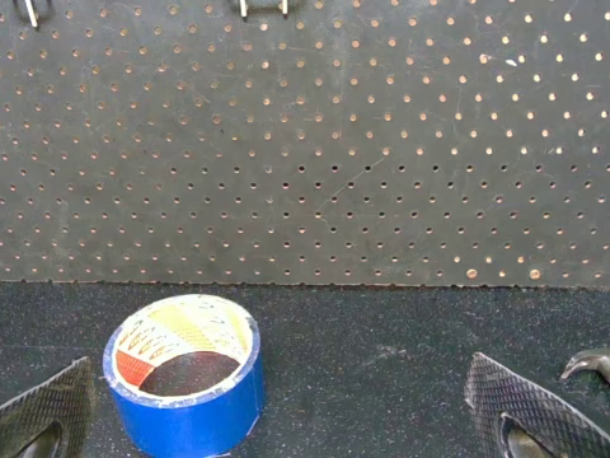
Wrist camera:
At what distance from the camera does the blue tape roll at (x=184, y=374) appear in millimeters?
approx. 283 mm
What's nearer the camera in this picture, the spot at pixel (x=361, y=360) or the spot at pixel (x=104, y=297)?
the spot at pixel (x=361, y=360)
Tell me the distance between the camera and the spot at pixel (x=503, y=213). (in millimeters)
approx. 340 mm
I want to know how far the spot at pixel (x=454, y=196) is from the camera. (in millimeters)
approx. 336 mm
I'm wondering how far the blue tape roll at (x=184, y=374) is from the spot at pixel (x=503, y=213). (in millimeters)
approx. 273 mm
Give me the range from the camera to the spot at pixel (x=336, y=64). (in millimeters)
approx. 303 mm
